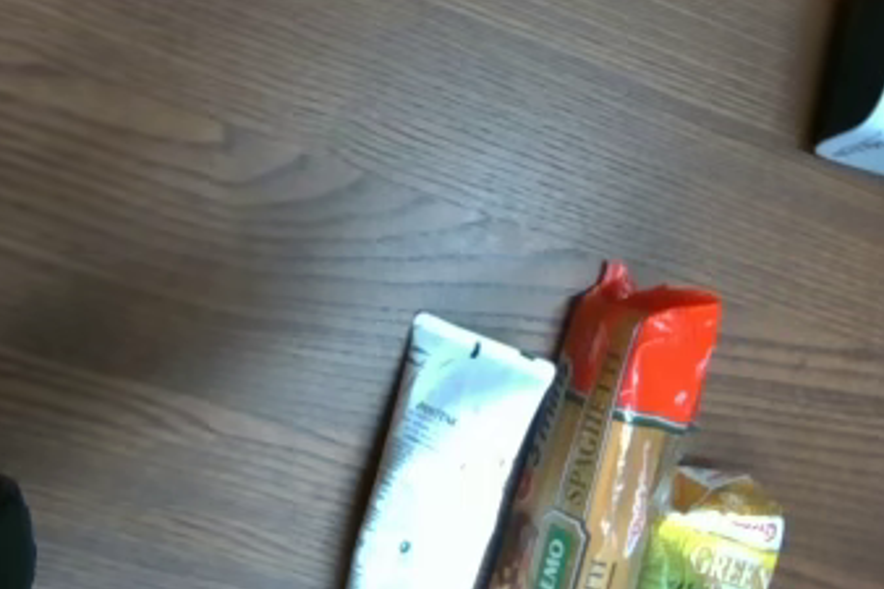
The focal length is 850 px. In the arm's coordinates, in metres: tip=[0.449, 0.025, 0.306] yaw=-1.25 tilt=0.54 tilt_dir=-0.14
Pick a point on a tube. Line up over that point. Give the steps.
Tube: pixel (474, 388)
Spot straight below the gripper: (291, 309)
Error right in the picture ≈ 0.078 m
Error up in the picture ≈ -0.032 m
Picture right, in the arm's axes = (cos(yaw), sin(yaw)) = (cos(-1.25), sin(-1.25)) = (0.315, -0.949)
Picture up, in the arm's axes = (-sin(yaw), cos(yaw)) = (0.949, 0.315)
Move = error right × picture right + error up × picture up = 0.078 × (0.315, -0.949) + (-0.032) × (0.949, 0.315) = (-0.006, -0.084) m
New position = tip + move = (0.449, 0.025) + (-0.006, -0.084) = (0.443, -0.059) m
Length of the move = √((-0.006)² + (-0.084)²) = 0.084 m
Lined up before the move (within 0.02 m)? 0.084 ≥ 0.02, so no
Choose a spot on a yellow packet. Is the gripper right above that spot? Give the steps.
Yellow packet: pixel (712, 551)
Spot straight below the gripper: (291, 309)
Error right in the picture ≈ 0.202 m
Error up in the picture ≈ -0.117 m
Picture right, in the arm's axes = (cos(yaw), sin(yaw)) = (cos(-1.25), sin(-1.25)) = (0.315, -0.949)
Picture up, in the arm's axes = (-sin(yaw), cos(yaw)) = (0.949, 0.315)
Move = error right × picture right + error up × picture up = 0.202 × (0.315, -0.949) + (-0.117) × (0.949, 0.315) = (-0.047, -0.229) m
New position = tip + move = (0.449, 0.025) + (-0.047, -0.229) = (0.402, -0.204) m
Length of the move = √((-0.047)² + (-0.229)²) = 0.234 m
Lined up (within 0.02 m)? 0.234 ≥ 0.02, so no
